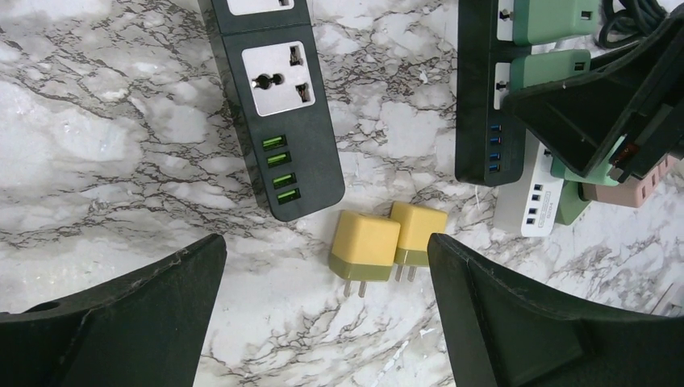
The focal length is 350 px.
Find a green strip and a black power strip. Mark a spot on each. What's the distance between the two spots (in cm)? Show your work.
Green strip: at (352, 272), depth ≈ 23.6 cm
Black power strip: at (490, 132), depth ≈ 26.8 cm
Gap in the image plane ≈ 14.7 cm
Depth gap = 26.8 − 23.6 = 3.2 cm
Distance = √(gap in the image plane² + depth gap²) = √(14.7² + 3.2²) = 15.0 cm
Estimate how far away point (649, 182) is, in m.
0.305
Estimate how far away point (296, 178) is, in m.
0.199
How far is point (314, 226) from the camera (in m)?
0.246
